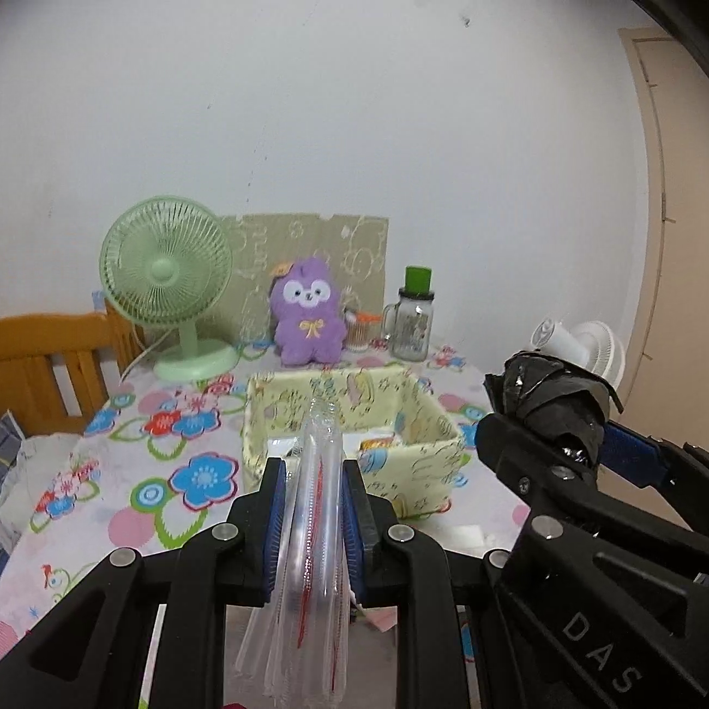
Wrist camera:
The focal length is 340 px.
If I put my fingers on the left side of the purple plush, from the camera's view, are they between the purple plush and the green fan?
Yes
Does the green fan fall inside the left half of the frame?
Yes
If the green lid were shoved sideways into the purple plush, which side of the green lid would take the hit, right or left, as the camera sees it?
Left
